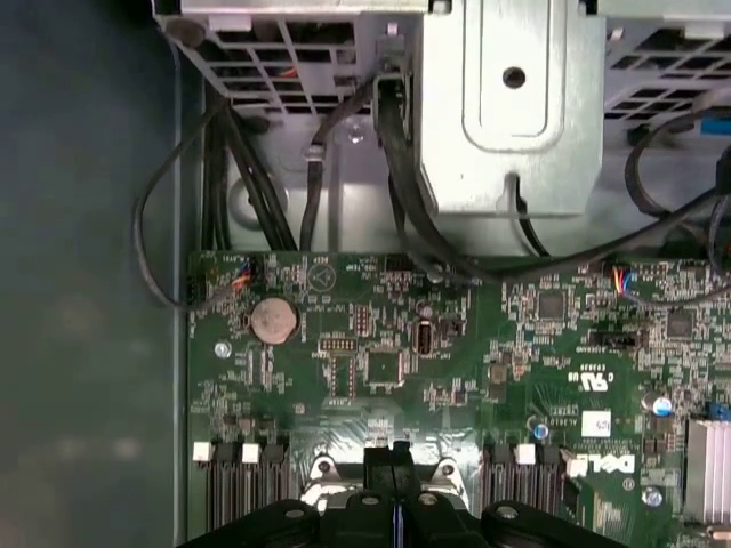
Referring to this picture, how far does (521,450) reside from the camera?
0.185 metres

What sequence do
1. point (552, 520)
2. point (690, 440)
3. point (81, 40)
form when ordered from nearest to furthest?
1. point (552, 520)
2. point (81, 40)
3. point (690, 440)

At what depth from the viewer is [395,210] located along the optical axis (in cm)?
14.6

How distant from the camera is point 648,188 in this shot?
212 millimetres

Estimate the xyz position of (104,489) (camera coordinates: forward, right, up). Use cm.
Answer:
(14.5, -8.4, -6.8)

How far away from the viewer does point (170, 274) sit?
191 mm

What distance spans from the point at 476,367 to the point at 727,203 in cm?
13.4

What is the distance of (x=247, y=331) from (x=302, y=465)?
6.5 cm

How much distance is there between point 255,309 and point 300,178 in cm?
6.7

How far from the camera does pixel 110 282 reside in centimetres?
14.7

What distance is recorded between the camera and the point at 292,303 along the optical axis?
0.202 meters

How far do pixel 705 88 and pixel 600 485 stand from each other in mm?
170

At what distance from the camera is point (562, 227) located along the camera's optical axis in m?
0.213

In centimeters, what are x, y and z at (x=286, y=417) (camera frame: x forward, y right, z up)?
(20.4, -3.5, -6.3)

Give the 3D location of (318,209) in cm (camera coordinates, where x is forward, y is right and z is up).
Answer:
(21.7, -2.2, 3.3)

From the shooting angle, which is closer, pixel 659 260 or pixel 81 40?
pixel 81 40

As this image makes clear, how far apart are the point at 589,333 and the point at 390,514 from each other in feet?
0.465

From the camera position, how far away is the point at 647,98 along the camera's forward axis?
0.177 m

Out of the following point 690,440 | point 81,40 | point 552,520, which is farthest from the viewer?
point 690,440

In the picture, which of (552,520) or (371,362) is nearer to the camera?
(552,520)

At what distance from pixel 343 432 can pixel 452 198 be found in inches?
5.05

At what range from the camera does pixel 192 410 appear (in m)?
0.205
